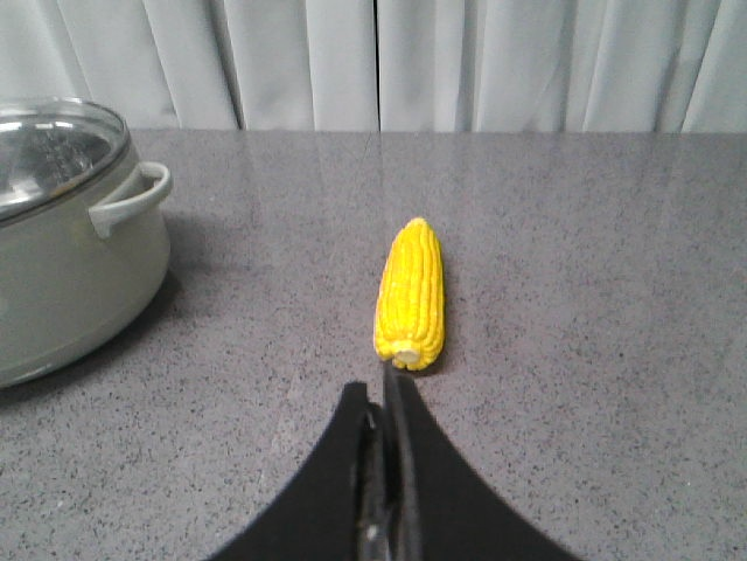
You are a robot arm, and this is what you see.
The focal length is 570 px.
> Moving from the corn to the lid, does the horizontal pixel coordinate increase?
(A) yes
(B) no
(B) no
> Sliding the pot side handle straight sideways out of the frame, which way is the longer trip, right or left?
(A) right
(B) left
(A) right
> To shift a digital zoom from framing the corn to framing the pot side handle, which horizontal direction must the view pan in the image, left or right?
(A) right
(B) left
(B) left
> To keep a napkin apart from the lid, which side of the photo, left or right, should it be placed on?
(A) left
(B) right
(B) right
